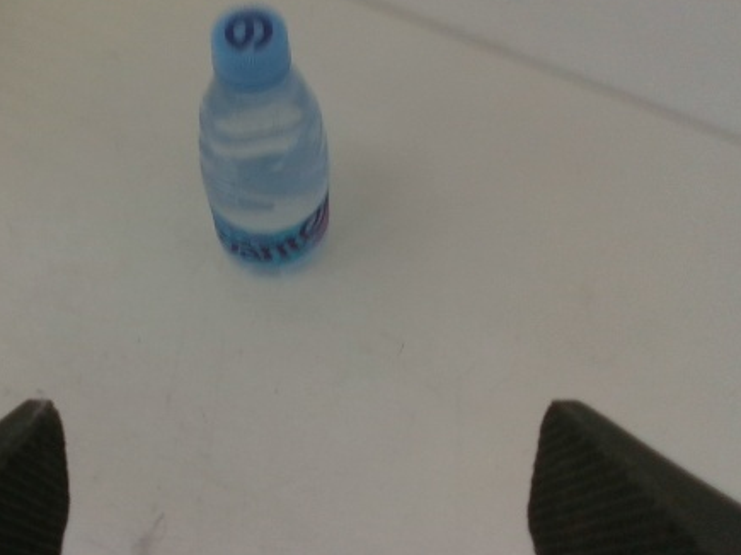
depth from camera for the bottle About 12.6 inches.
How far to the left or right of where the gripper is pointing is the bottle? Close to 0.2 inches to the left.
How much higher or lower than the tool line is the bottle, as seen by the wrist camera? A correction of 0.3 inches up.
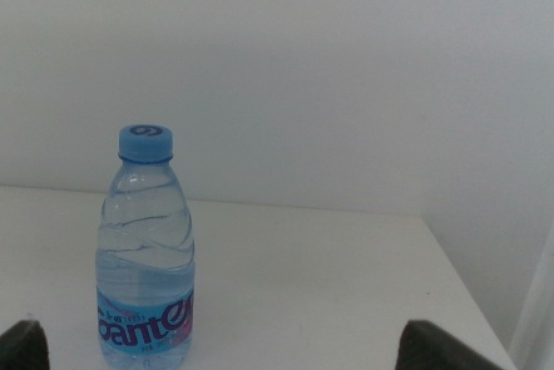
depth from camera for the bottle About 13.3 inches.
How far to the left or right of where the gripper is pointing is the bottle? Close to 1.4 inches to the left.
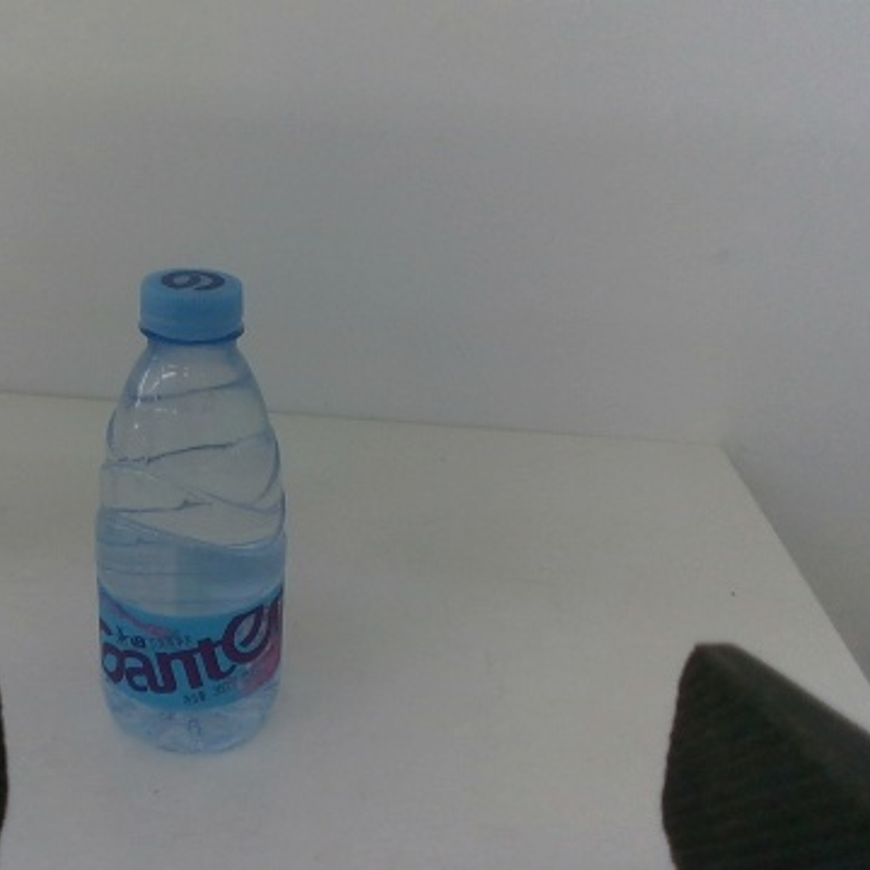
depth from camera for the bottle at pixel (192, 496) About 13.2 inches.
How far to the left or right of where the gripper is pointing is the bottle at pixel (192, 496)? Close to 1.4 inches to the left.
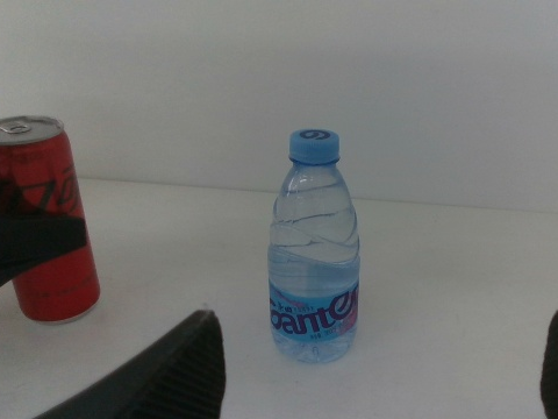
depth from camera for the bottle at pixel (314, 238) About 13.2 inches.
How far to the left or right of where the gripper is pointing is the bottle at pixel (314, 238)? Close to 1.4 inches to the left.
